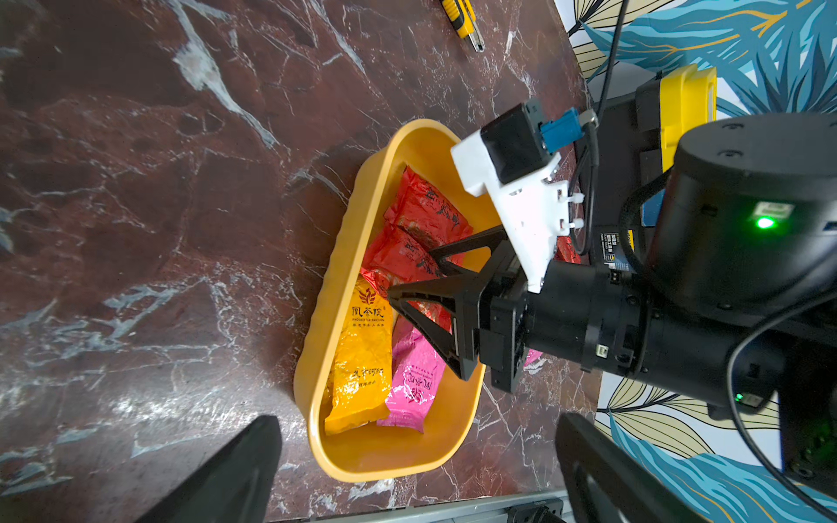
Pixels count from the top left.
> What's the left-right and up-down distance between where the gripper is pointing and the yellow utility knife in meters?
right: 0.047 meters; up: 0.161 meters
> Find the distance between the yellow utility knife and the camera. (Unit: meters)
~0.314 meters
> does the pink sachet at (x=416, y=362) fall within 0.1 meters of gripper tips
(yes/no)
no
